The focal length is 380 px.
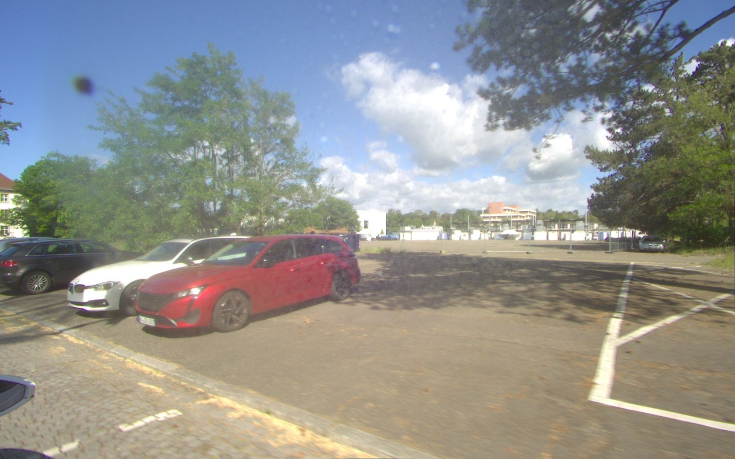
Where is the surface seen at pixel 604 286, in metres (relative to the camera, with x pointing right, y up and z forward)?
(5.81, -1.18, 9.22)

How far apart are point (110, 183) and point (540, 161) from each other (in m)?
17.2

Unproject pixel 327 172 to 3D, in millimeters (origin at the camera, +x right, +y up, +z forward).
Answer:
(-2425, 3687, 22427)

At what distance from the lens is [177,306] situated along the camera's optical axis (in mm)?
5419

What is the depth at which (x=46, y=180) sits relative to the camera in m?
76.6

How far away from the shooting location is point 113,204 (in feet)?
49.4

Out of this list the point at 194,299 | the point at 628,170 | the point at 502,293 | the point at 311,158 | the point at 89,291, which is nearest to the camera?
the point at 194,299

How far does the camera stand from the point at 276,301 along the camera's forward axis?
6.61 meters

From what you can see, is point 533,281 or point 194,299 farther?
point 533,281

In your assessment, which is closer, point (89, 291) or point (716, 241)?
point (89, 291)

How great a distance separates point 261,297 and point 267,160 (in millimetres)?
19590

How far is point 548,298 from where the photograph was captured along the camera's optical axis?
797 centimetres

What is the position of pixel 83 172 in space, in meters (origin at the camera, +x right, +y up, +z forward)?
(-12.53, 2.70, 16.55)

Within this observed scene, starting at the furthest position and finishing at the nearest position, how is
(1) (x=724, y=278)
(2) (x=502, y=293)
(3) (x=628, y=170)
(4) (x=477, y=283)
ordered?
(3) (x=628, y=170) → (1) (x=724, y=278) → (4) (x=477, y=283) → (2) (x=502, y=293)

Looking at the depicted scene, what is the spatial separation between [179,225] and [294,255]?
11329 mm

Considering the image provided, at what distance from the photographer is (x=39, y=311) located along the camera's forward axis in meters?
8.01

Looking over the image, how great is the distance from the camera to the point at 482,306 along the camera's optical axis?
7.45 meters

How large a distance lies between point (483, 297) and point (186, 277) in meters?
5.97

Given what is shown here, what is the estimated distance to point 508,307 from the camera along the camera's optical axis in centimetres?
722

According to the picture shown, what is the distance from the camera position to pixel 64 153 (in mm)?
16511

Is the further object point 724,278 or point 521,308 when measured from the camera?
point 724,278

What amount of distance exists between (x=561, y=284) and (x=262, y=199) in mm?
14701

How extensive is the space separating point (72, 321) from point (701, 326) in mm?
10714
